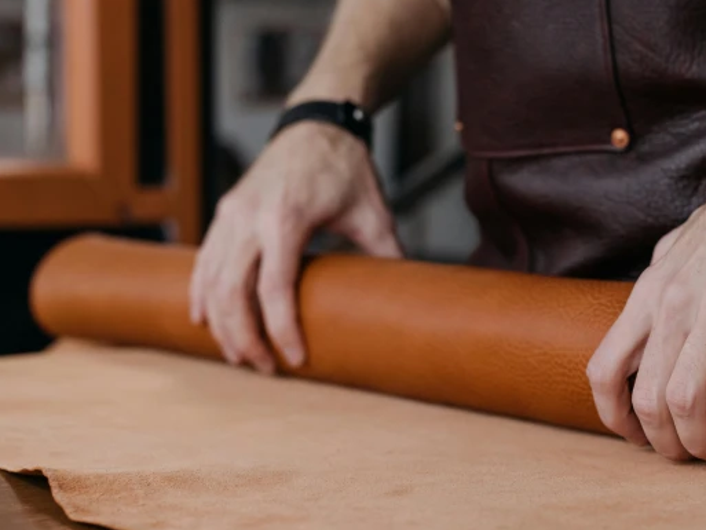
* **the black wristwatch estimated length:** 0.2 ft
* **depth to the black wristwatch:** 4.6 ft
